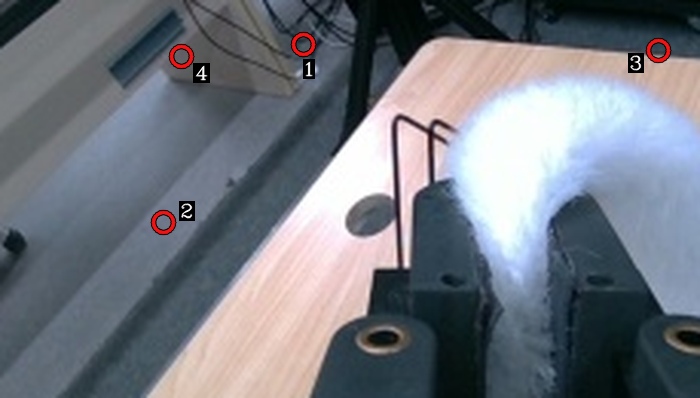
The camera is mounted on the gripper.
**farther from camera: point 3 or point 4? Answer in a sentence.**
Point 4 sits farther back.

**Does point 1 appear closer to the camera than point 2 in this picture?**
no

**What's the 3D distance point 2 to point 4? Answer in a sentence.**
I'd say 1.9 ft.

